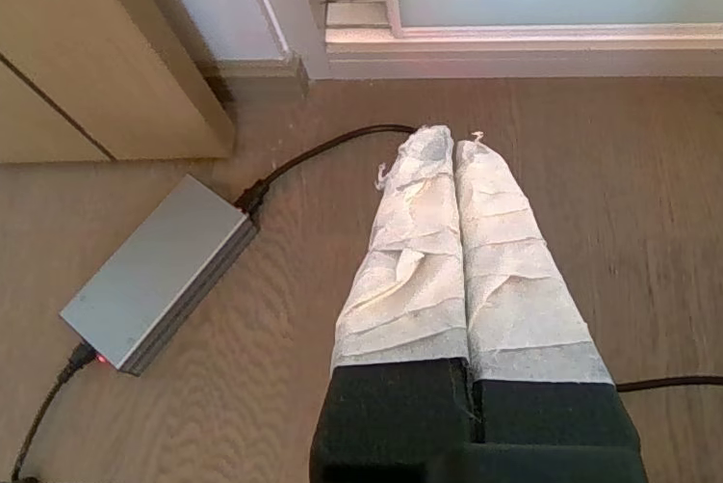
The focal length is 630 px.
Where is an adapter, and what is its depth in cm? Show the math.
Location: (137, 301)
Edges: (95, 348), (227, 202)
Apparent size = sqrt((227 - 95)**2 + (348 - 202)**2) = 197 px
Actual size ~ 20.5 cm
Distance = focal length * actual size / apparent size = 630 * 20.5 / 197 = 65.6 cm
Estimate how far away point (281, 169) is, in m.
0.800
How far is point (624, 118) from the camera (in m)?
0.799
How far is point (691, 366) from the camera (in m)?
0.668
